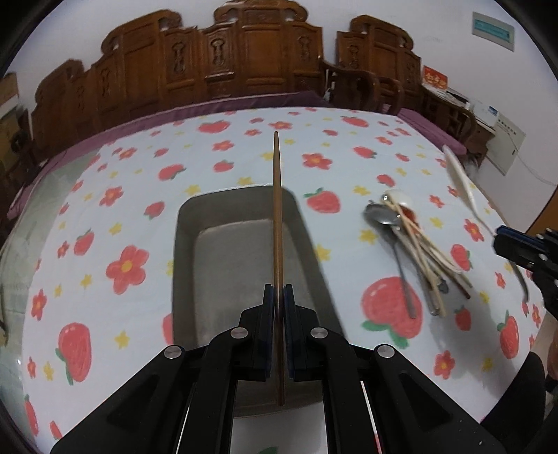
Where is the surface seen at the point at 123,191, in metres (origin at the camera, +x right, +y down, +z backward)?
(-0.279, -0.082, -0.307)

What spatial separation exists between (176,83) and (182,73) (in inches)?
2.61

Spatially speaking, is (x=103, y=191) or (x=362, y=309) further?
(x=103, y=191)

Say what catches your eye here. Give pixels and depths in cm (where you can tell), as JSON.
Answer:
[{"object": "brown chopstick", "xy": [277, 217]}, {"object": "grey tray", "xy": [185, 244], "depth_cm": 20.5}]

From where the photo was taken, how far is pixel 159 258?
0.229 metres

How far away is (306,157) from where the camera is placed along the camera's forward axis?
36.8 cm

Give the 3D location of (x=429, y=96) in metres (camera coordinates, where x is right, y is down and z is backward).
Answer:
(1.058, -0.984, -0.969)

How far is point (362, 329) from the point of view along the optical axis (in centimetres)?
18.6

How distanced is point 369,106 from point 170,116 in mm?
902

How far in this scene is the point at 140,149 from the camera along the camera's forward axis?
0.403 metres

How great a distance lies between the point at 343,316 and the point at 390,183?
262 mm

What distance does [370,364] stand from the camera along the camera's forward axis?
6.5cm

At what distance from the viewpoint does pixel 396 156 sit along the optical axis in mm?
403

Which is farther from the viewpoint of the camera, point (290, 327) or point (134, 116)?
point (134, 116)

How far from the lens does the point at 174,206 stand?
28.3 cm

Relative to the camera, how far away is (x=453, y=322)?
0.181 meters

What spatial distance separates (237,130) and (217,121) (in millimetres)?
96

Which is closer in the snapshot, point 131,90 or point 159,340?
point 159,340
